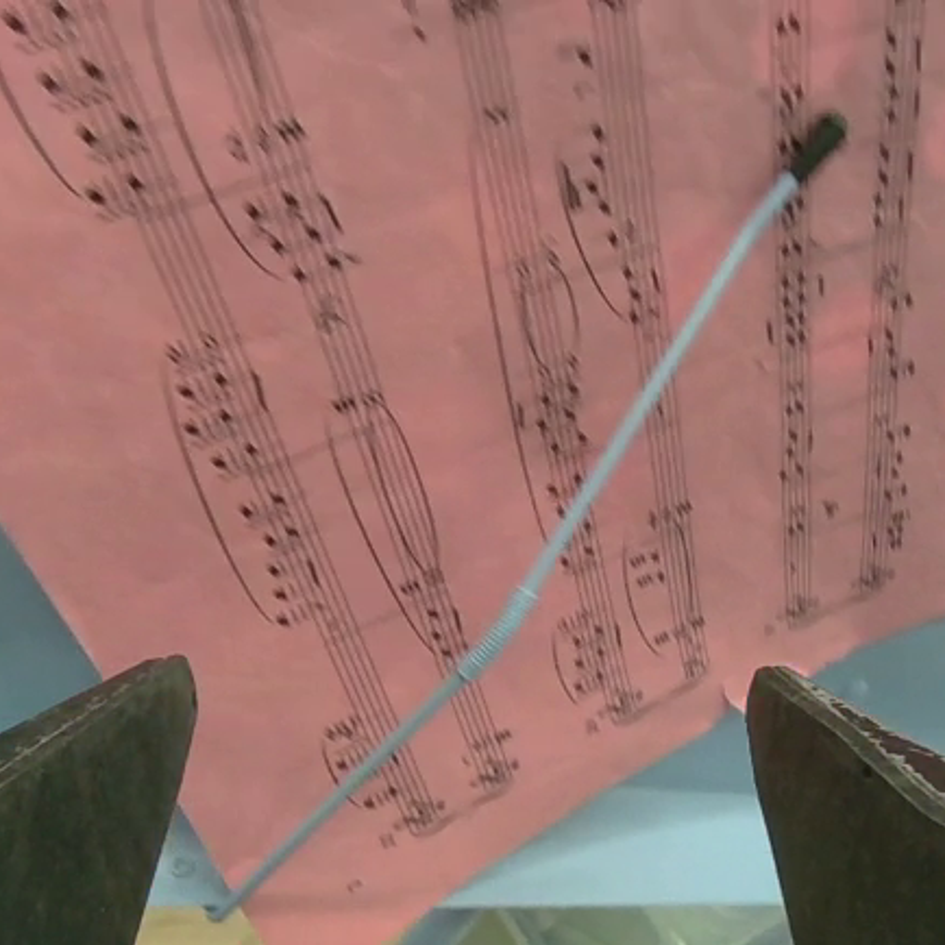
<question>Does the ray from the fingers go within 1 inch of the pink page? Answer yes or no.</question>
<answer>No.</answer>
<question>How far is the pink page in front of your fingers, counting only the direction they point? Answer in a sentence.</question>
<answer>It's 2.0 inches.</answer>
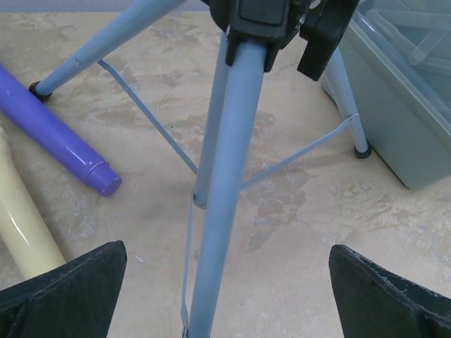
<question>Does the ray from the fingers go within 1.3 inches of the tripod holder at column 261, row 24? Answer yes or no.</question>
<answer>No.</answer>
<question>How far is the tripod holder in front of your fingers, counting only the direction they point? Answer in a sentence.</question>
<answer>It's 1.3 inches.</answer>
